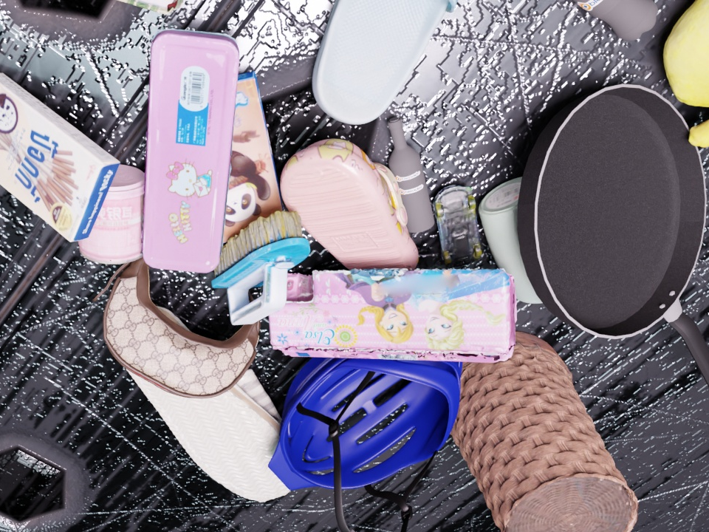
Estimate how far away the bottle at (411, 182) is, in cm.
64.8
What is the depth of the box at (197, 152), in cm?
59.5
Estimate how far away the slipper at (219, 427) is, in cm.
75.7
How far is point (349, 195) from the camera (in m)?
0.599
